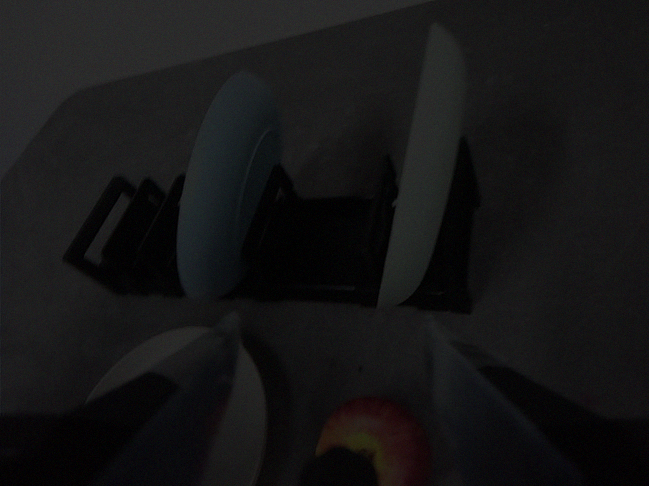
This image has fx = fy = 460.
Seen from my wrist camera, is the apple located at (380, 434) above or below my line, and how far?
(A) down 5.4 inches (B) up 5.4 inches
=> A
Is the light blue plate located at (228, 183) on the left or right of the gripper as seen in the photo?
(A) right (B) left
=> B
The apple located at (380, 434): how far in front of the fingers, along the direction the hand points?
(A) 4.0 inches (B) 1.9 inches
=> A
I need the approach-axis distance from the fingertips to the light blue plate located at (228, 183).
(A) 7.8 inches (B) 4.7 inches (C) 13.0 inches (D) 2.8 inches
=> A
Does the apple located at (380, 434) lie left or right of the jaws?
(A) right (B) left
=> A
